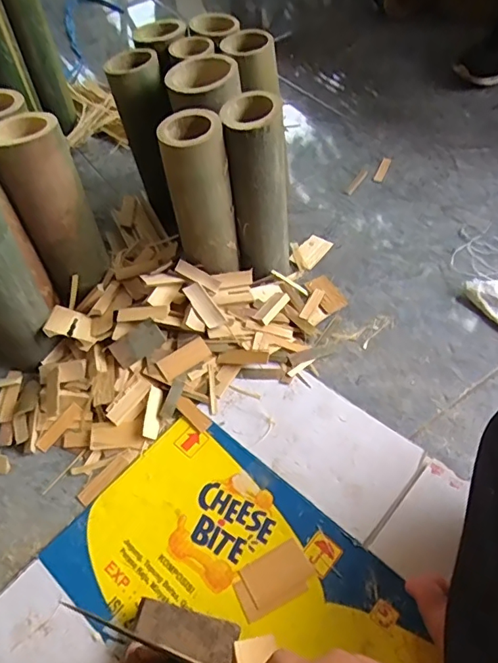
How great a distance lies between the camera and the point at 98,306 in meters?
0.757

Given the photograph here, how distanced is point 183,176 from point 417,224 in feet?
1.499

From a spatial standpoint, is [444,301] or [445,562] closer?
[445,562]

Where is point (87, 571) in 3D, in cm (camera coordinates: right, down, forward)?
(-18.5, 27.4, 57.5)

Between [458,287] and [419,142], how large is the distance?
1.276ft

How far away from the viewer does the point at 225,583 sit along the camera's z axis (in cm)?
55.8

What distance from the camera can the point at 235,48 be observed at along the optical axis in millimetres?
766

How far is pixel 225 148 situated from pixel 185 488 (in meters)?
0.430

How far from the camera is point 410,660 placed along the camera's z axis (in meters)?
0.505

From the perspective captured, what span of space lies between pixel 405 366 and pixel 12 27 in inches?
35.83

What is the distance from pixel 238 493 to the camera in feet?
2.018

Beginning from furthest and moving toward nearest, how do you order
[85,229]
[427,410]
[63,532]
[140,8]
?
[140,8], [85,229], [427,410], [63,532]

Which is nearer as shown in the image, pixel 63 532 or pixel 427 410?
pixel 63 532

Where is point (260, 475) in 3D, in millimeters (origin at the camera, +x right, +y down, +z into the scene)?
(14, 180, 627)

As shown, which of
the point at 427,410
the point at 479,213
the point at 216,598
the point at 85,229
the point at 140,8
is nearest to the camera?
the point at 216,598

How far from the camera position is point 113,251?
88.6cm

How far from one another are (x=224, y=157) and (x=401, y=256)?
365 millimetres

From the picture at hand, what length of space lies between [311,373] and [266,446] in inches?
4.90

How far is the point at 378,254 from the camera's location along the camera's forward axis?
2.773 feet

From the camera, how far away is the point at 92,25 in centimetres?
155.9

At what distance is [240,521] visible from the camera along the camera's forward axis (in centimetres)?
59.6

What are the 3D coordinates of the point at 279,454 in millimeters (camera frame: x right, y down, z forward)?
(39, 158, 646)

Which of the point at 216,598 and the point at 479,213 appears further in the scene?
the point at 479,213
